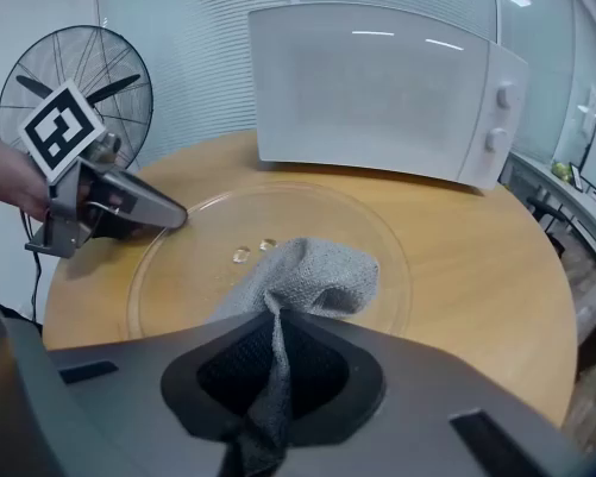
viewer distance to the surface at (264,272) - 0.122 m
the surface at (395,74) z-depth - 0.176 m
estimated depth of the surface at (317,106) - 0.226 m
sensor-to-surface at (347,287) distance - 0.112 m
the surface at (387,188) distance from viewpoint - 0.270 m
the surface at (193,162) z-depth - 0.389 m
the surface at (288,146) camera distance - 0.276 m
